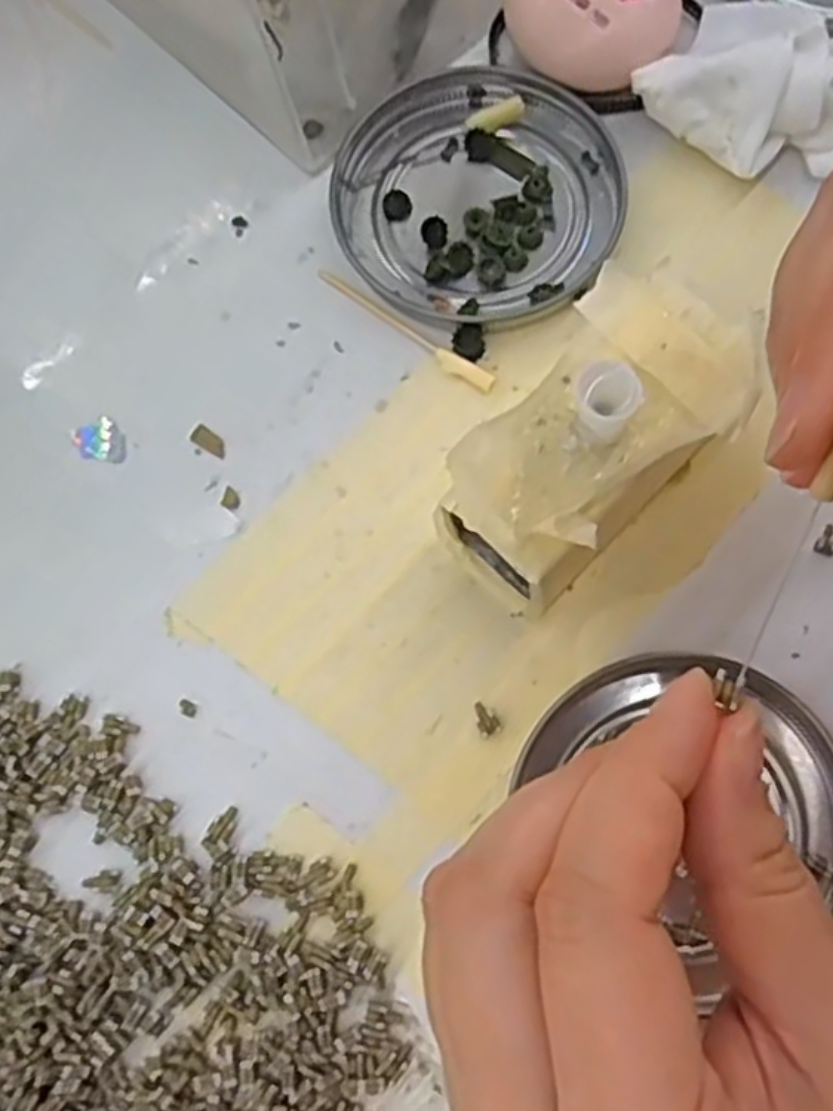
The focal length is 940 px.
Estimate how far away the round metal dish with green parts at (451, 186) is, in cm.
26.3
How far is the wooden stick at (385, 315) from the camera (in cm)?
25.4
